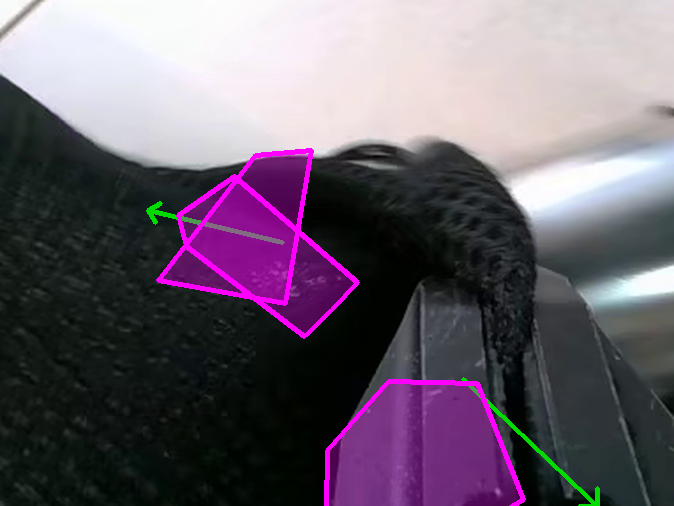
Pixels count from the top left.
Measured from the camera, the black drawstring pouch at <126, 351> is 8.6 cm away.
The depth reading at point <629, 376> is 6.1 cm.
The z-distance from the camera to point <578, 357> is 6.2 cm.
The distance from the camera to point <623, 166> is 12.1 cm.
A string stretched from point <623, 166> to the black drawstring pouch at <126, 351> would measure 8.9 cm.
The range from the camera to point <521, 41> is 22.2 cm.
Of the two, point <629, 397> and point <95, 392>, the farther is point <95, 392>.
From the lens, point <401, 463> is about 5.6 cm away.
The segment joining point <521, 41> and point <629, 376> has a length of 18.4 cm.
